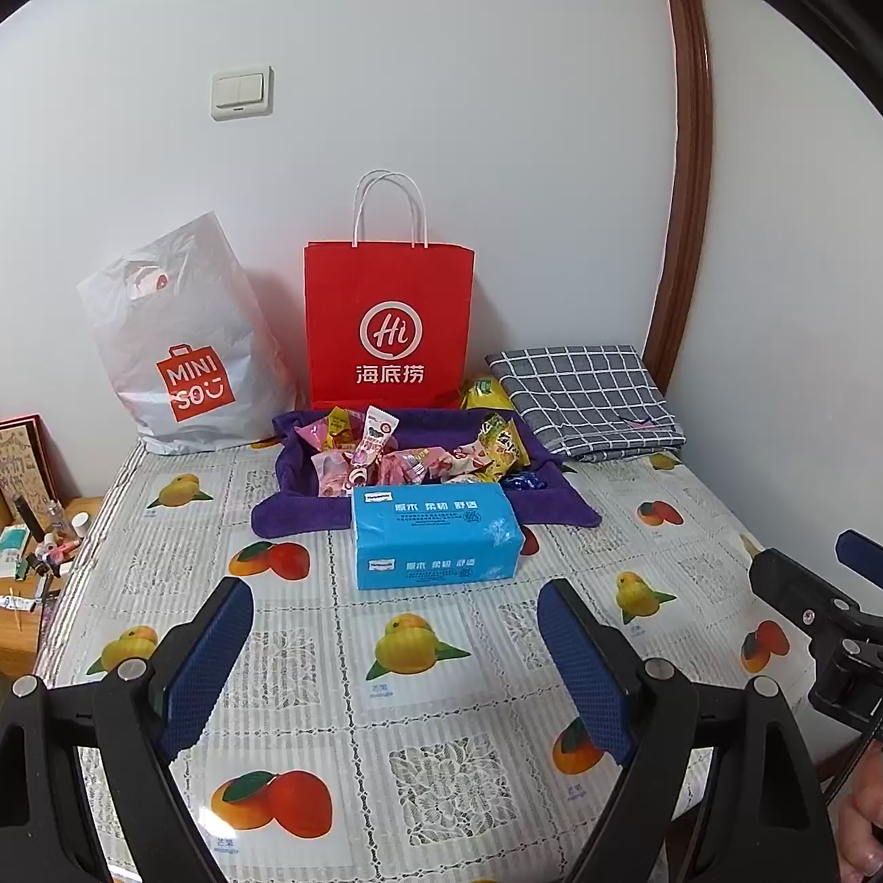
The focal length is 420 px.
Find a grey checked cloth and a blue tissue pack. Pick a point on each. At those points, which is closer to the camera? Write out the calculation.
Grey checked cloth: at (592, 403), depth ≈ 65.1 cm
Blue tissue pack: at (419, 534), depth ≈ 36.0 cm
Compare the depths: 36.0 < 65.1
Closer to the camera: blue tissue pack
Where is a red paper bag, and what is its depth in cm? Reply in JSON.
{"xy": [385, 308], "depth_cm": 52.2}
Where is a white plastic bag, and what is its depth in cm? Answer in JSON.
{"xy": [189, 350], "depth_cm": 46.4}
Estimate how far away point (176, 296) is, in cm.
40.4
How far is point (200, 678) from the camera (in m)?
0.076
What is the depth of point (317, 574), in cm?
39.1
